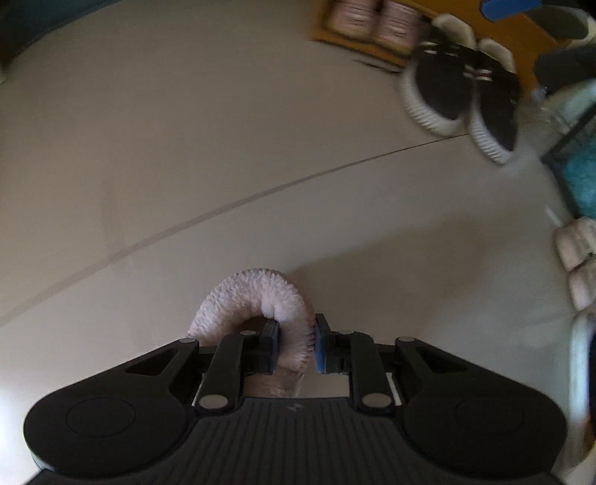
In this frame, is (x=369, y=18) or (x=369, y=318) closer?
(x=369, y=318)

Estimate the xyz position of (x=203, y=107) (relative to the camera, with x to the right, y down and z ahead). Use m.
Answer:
(-0.111, -0.165, 0.274)

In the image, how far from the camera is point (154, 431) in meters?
0.045

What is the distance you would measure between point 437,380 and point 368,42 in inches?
18.70

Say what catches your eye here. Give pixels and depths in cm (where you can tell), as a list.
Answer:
- orange wooden shoe rack (522, 40)
- beige tiled floor (186, 149): 24.8 cm
- fluffy pink plush slipper (260, 298): 12.7 cm

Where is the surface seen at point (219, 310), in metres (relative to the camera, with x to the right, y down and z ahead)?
(-0.038, 0.027, 0.124)

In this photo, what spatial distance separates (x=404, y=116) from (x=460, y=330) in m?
0.271

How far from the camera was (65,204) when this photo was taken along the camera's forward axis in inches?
8.07

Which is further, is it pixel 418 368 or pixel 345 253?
pixel 345 253

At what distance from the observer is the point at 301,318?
124 millimetres

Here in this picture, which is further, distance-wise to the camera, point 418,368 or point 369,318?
point 369,318

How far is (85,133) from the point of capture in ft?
0.787

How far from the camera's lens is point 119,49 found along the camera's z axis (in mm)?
318

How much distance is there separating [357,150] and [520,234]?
0.251 m

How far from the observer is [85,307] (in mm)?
177

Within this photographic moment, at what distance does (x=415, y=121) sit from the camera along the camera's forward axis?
0.322 m

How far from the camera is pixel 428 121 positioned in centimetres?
31.8

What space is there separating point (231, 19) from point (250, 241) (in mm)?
475
